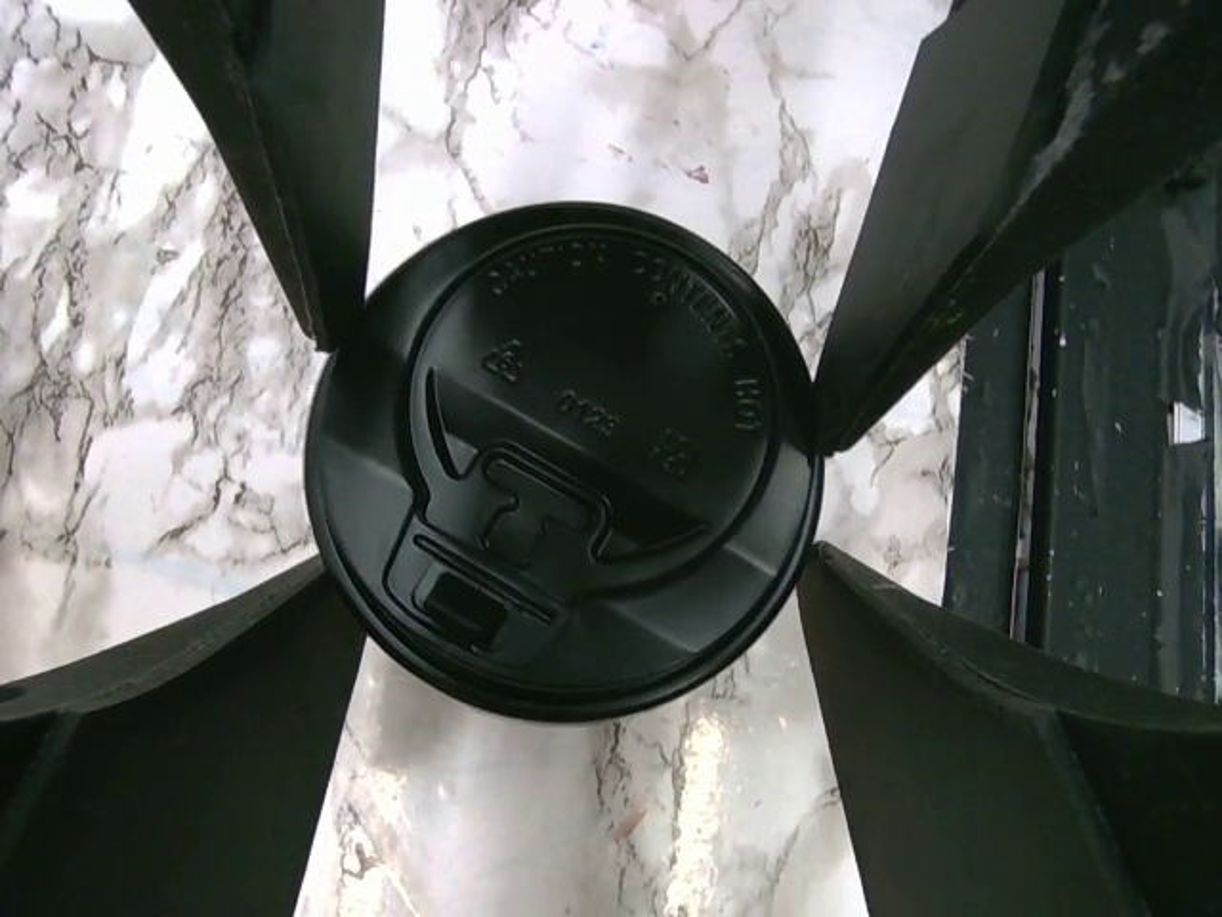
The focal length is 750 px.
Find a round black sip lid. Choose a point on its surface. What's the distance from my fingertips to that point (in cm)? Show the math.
Where the fingertips would meet: pixel (584, 562), depth ~ 14.9 cm
Round black sip lid: pixel (566, 472), depth ~ 11.2 cm
Ahead = object depth - fingertip depth = 11.2 - 14.9 = -3.7 cm
Right of the fingertips ~ -0.1 cm
Down from the fingertips ~ -1.8 cm
Straight-line distance = sqrt(ahead**2 + right**2 + down**2) = sqrt((-3.7)**2 + (-0.1)**2 + (-1.8)**2) = 4.1 cm
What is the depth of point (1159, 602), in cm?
26.1
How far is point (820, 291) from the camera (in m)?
0.269
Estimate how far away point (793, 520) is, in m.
0.116
